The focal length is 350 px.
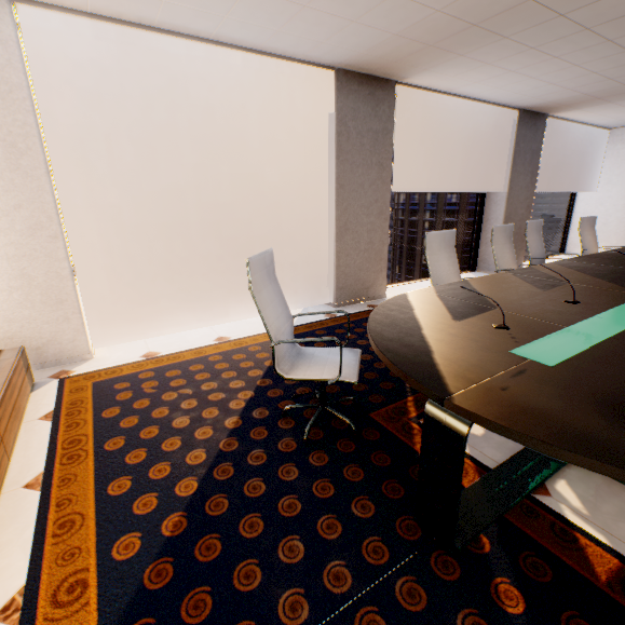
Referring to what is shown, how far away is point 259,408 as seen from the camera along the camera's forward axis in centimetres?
261

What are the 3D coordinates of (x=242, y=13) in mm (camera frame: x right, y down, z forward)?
(-588, -2519, 2895)

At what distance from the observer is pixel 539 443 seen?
1.10m

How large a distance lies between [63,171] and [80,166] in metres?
56.6

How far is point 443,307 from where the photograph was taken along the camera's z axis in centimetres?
247

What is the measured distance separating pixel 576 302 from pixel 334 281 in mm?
2947

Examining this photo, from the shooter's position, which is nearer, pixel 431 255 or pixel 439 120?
pixel 431 255

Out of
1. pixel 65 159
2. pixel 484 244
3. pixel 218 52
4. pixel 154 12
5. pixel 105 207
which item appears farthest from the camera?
pixel 105 207

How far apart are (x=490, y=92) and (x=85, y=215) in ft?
189

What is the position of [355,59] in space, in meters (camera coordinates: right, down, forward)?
(0.49, -2.86, 3.88)

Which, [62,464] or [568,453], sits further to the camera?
[62,464]

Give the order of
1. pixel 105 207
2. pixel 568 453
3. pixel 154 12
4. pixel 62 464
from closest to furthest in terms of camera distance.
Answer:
pixel 568 453 < pixel 62 464 < pixel 154 12 < pixel 105 207

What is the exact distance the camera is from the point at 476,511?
5.61 ft

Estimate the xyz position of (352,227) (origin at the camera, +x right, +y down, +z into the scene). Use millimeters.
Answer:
(564, -1196, 4820)

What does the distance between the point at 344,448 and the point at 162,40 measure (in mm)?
4062

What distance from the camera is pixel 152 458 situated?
2129 millimetres

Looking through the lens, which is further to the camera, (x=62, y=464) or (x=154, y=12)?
(x=154, y=12)

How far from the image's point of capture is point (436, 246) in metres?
3.46

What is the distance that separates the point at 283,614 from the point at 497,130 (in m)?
7.79

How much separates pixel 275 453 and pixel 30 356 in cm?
269

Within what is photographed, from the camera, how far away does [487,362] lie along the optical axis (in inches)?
64.1

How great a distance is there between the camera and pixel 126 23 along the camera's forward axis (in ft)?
9.86

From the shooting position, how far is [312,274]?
17.0ft
